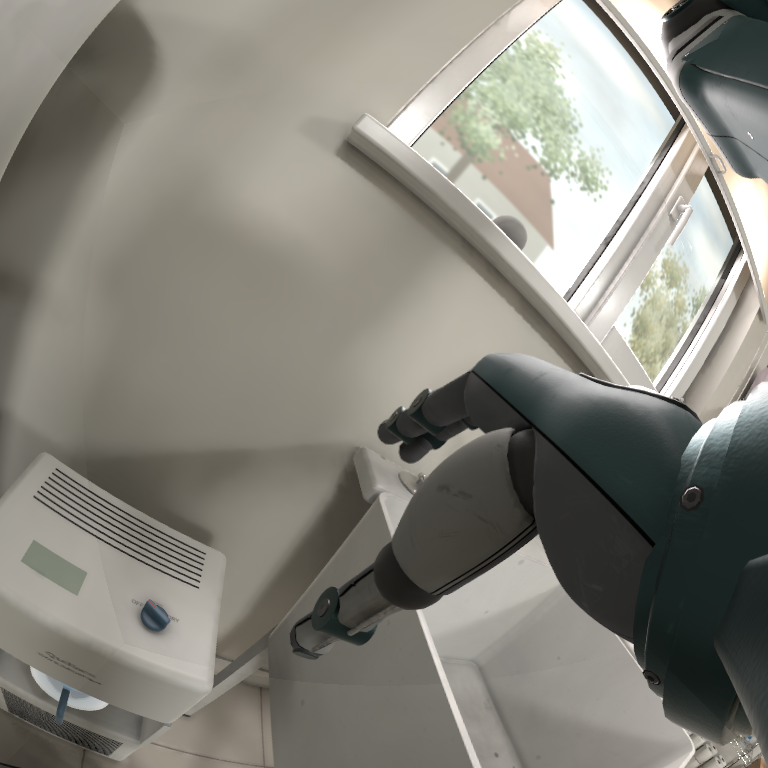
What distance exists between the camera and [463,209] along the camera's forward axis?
450 mm

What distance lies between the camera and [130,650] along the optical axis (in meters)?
0.252

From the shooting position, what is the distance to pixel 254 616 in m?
0.727

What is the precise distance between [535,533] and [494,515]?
0.013 m

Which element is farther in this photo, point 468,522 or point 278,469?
point 278,469

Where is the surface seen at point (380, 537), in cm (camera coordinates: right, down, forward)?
(-0.4, 17.7, 41.9)

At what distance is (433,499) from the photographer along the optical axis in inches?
3.45

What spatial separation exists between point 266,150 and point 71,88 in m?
0.350

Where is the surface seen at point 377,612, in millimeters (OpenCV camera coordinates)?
(-2, 69, 101)

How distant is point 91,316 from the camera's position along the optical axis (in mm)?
445

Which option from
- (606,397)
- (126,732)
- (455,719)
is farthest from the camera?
(126,732)

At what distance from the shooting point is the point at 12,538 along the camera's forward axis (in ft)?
0.779

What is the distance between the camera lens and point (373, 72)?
40.7 centimetres

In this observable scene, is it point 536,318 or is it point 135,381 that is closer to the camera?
point 135,381

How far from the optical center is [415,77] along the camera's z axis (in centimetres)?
41.9

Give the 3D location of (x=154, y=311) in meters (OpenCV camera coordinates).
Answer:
(-0.323, -0.102, 0.468)

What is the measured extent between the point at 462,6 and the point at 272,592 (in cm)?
112.8

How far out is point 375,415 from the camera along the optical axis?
599 mm

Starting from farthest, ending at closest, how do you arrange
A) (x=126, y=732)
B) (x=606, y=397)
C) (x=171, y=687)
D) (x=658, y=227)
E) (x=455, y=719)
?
1. (x=658, y=227)
2. (x=126, y=732)
3. (x=171, y=687)
4. (x=455, y=719)
5. (x=606, y=397)

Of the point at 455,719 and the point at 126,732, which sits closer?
the point at 455,719

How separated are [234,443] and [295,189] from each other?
15.20 inches

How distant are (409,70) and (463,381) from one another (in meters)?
0.517

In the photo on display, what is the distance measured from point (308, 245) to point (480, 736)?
0.919 meters
